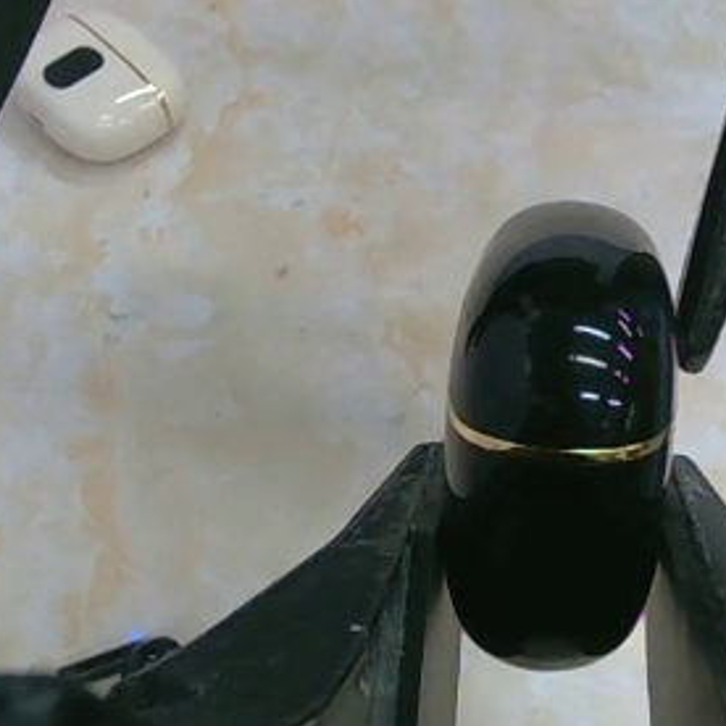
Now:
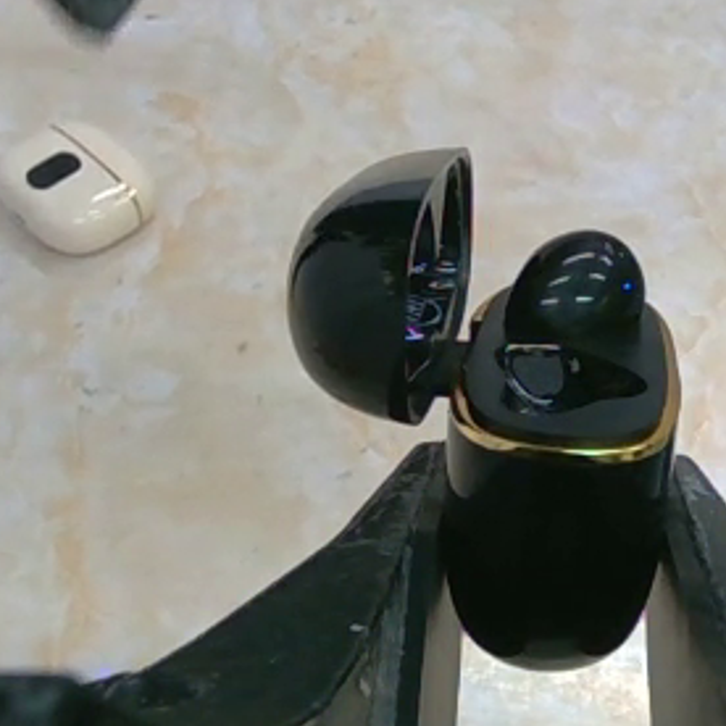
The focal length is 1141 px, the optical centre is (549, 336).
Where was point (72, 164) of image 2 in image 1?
[94, 61]
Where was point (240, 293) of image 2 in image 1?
[280, 210]
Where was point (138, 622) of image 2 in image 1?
[172, 577]
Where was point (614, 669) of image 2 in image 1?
hidden
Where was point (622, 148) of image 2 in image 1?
[695, 58]
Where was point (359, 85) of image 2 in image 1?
out of view
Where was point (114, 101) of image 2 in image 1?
out of view
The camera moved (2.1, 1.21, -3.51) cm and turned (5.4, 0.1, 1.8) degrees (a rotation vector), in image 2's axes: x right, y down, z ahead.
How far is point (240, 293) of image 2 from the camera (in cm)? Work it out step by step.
Same point in image 1: (280, 210)
Lens distortion: small
Corrected for the turn = (280, 210) rotated by (-5.4, -0.1, -1.8) degrees = (277, 326)
Disparity in x = 277 - 240 = 37 px
Pixels from centre = 277 - 549 = -272 px
Depth = (focal length * move right - pixels from centre * move ahead) / disparity = (1141 * 2.1 - (-272) * (-3.51)) / 37 = (2396.1 - 954.72) / 37 = 1441.38 / 37 = 39.0 cm
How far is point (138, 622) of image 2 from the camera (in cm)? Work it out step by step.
Same point in image 1: (172, 577)
Lens distortion: small
Corrected for the turn = (172, 577) rotated by (-5.4, -0.1, -1.8) degrees = (170, 704)
Disparity in y = 704 - 622 = 82 px
Pixels from centre = 704 - 336 = 368 px
Depth = (focal length * move down - pixels from centre * move ahead) / disparity = (1141 * 1.21 - 368 * (-3.51)) / 82 = (1380.61 - (-1291.68)) / 82 = 2672.29 / 82 = 32.6 cm
